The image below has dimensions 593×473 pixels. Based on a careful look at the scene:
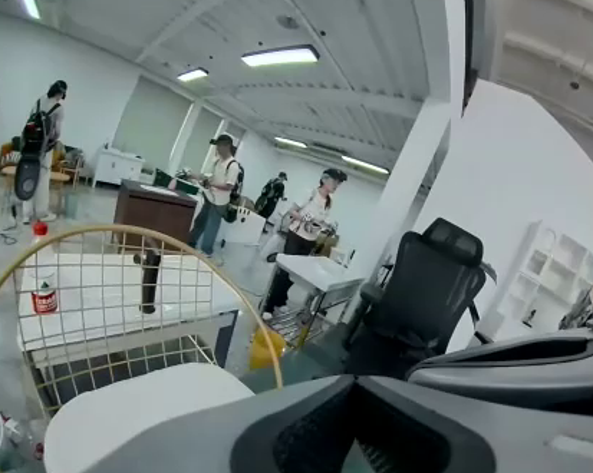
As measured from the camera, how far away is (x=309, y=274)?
1428 millimetres

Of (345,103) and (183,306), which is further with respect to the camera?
(345,103)

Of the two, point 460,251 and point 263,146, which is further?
point 263,146

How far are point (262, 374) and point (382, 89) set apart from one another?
310.0 centimetres

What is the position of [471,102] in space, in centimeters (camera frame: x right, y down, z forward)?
(219.3, -194.2, 213.1)

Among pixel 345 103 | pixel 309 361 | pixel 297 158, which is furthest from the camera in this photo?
pixel 297 158

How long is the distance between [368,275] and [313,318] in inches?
27.82

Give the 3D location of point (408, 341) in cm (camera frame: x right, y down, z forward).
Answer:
(51.0, 49.2, 83.9)

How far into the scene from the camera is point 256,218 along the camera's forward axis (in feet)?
14.406

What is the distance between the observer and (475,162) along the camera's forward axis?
2042mm

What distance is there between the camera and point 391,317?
955 mm

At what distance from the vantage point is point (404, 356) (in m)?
0.786

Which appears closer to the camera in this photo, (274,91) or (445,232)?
(445,232)

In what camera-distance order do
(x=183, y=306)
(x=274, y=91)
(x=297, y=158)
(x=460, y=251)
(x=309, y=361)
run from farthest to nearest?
1. (x=297, y=158)
2. (x=274, y=91)
3. (x=309, y=361)
4. (x=460, y=251)
5. (x=183, y=306)

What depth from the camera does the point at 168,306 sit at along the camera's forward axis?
62.0 centimetres

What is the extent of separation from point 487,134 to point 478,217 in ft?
3.756

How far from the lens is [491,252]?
5.924 ft

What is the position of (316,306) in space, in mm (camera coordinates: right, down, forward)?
(118, 440, 1327)

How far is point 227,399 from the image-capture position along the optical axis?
14.90 inches

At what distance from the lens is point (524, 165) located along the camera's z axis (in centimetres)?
167.2

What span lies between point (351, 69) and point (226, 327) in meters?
2.883

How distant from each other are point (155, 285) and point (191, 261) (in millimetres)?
431

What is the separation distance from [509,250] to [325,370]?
236.6 cm
